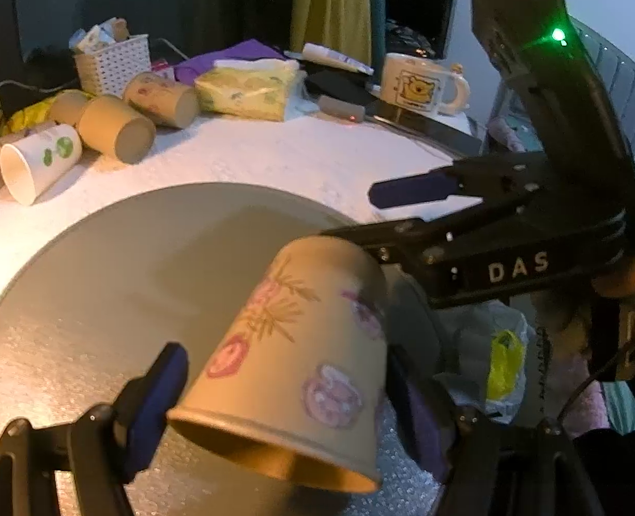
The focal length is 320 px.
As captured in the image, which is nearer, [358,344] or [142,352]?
[358,344]

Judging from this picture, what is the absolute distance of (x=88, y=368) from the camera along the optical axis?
0.434ft

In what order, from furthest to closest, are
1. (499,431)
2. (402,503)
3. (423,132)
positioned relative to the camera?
(423,132)
(402,503)
(499,431)

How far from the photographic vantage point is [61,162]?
0.241 m

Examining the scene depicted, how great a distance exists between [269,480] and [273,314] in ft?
0.272

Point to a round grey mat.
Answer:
(103, 306)

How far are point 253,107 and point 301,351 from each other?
351mm

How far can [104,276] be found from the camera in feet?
0.582

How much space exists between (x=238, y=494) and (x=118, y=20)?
1.871 feet

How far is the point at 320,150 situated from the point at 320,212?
4.50 inches

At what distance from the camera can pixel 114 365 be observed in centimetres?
13.8

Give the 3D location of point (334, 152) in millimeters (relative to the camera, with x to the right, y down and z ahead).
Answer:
(20, -112, 327)

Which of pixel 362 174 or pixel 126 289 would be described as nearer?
pixel 126 289

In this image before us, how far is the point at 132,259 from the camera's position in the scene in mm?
191

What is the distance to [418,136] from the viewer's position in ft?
1.234

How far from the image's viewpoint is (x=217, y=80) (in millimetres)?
337

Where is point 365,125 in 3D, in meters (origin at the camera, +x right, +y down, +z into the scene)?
(0.065, -0.172, 0.387)

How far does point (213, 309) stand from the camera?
0.571ft
